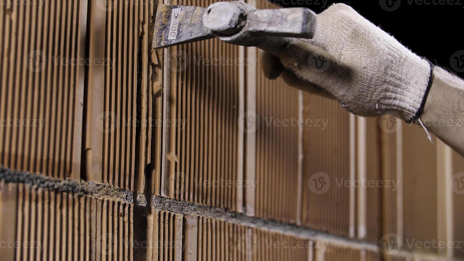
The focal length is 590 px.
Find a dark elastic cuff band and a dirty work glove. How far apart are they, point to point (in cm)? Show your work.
Dark elastic cuff band: pixel (424, 94), depth ≈ 70.3 cm
Dirty work glove: pixel (355, 66), depth ≈ 64.0 cm
Gap across the image ≈ 10.0 cm
Depth gap = 70.3 − 64.0 = 6.3 cm
Total distance = √(gap across the image² + depth gap²) = √(10.0² + 6.3²) = 11.8 cm
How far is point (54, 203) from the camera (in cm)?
56.6
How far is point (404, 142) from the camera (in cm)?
105.1
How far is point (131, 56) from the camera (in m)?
0.66
